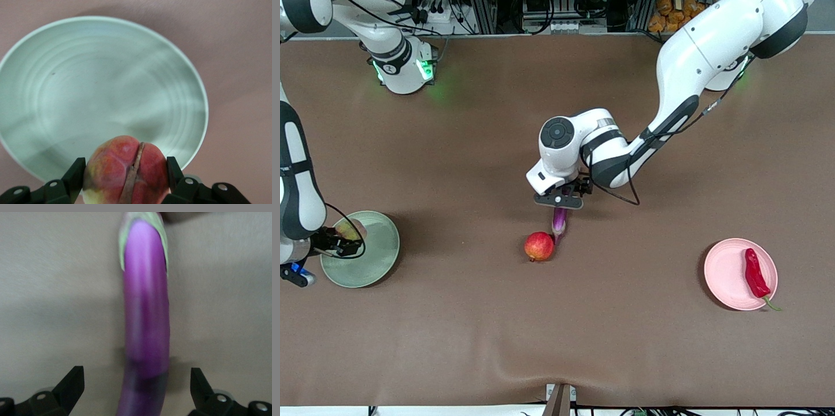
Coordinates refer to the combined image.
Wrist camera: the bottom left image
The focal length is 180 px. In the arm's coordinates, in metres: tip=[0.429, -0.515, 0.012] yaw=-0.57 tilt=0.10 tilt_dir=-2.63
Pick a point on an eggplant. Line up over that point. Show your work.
Eggplant: at (146, 330)
Spot straight below the gripper: (137, 378)
Gap right in the image ≈ 0.011 m
Gap up in the image ≈ 0.051 m
Image right, in the arm's axes = (cos(yaw), sin(yaw)) = (cos(-0.57), sin(-0.57)) = (0.842, -0.540)
Image up, in the arm's axes = (-sin(yaw), cos(yaw)) = (0.540, 0.842)
Move = gap right × image right + gap up × image up = 0.011 × (0.842, -0.540) + 0.051 × (0.540, 0.842) = (0.037, 0.037) m
Goal = tip + move = (0.429, -0.515) + (0.037, 0.037) = (0.466, -0.478) m
Distance to move = √(0.037² + 0.037²) = 0.052 m
Lined up to begin with (within 0.02 m)? 0.052 ≥ 0.02, so no
